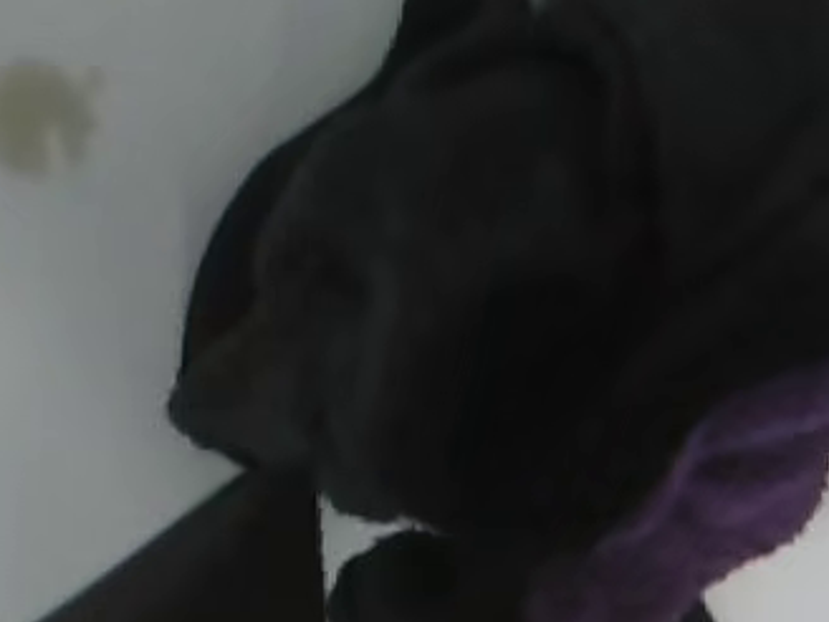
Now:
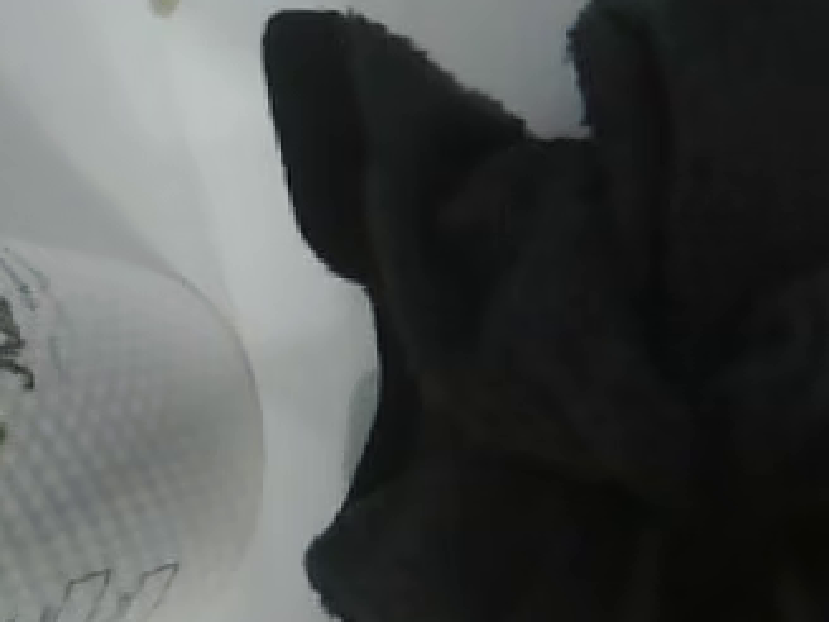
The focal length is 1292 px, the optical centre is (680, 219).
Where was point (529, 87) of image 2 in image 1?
out of view
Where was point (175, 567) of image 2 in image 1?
out of view
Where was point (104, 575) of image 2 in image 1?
out of view
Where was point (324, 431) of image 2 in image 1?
out of view
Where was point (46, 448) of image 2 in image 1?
out of view
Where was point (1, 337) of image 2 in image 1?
out of view
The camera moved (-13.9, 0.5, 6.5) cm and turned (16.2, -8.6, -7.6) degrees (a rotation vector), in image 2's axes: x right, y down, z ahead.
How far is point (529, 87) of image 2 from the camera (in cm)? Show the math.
Same point in image 1: out of view, so can't triangulate
Estimated depth ≈ 17.2 cm
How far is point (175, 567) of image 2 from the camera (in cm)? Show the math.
Same point in image 1: out of view, so can't triangulate
Estimated depth ≈ 16.7 cm
